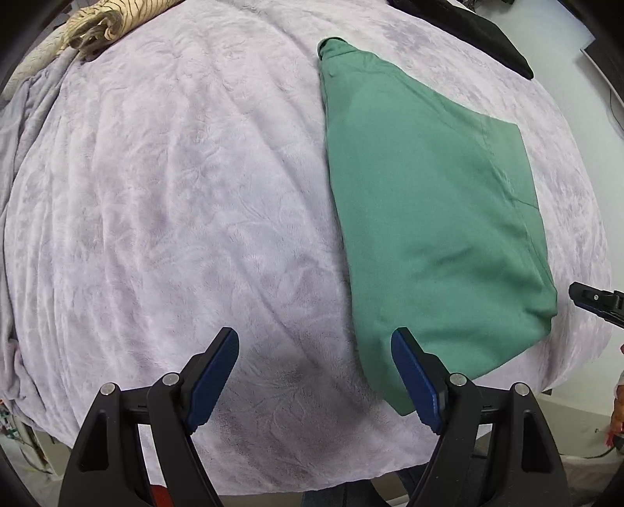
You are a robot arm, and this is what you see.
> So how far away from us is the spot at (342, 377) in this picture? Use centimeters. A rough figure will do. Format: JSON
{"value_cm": 18}
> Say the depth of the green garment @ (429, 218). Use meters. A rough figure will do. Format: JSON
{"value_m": 0.16}
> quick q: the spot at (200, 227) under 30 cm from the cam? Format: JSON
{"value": true}
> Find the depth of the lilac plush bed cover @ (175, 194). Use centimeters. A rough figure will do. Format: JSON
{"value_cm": 18}
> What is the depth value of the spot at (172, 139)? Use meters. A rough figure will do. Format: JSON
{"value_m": 0.19}
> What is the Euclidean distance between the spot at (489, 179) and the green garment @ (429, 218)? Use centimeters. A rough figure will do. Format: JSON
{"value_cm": 10}
